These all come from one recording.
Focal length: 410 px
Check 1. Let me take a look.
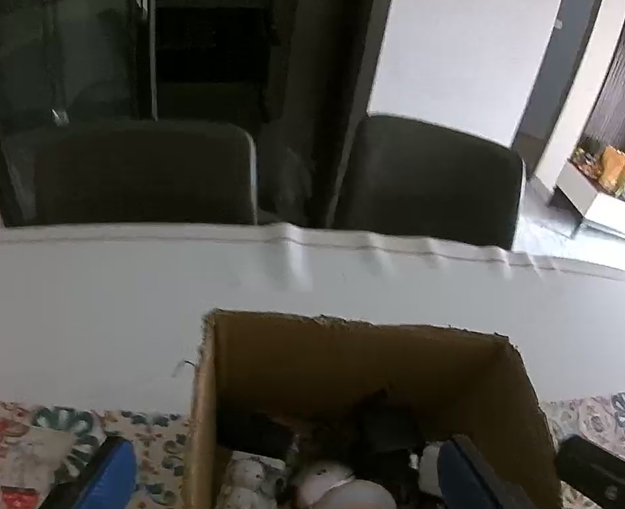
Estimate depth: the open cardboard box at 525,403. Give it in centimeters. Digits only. 25.7
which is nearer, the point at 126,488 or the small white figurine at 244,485 point at 126,488
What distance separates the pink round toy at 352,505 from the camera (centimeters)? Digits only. 25.9
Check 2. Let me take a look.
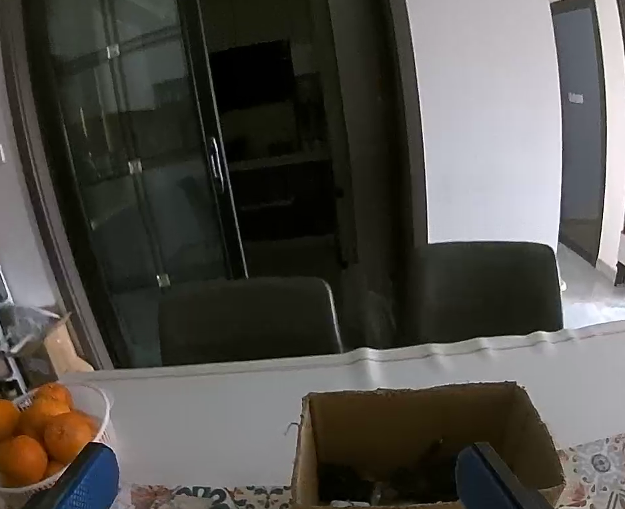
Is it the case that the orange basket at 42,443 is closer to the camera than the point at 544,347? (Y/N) Y
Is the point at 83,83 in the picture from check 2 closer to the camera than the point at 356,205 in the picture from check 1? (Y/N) N
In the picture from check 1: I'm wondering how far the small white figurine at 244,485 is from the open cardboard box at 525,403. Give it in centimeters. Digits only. 22.6
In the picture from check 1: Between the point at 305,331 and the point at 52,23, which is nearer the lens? point at 305,331
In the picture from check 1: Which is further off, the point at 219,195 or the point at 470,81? point at 470,81
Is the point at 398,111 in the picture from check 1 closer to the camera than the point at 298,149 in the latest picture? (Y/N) Y
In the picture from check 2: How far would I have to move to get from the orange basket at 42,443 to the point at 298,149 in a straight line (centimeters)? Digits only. 147.5
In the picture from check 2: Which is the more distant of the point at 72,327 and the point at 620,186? point at 620,186
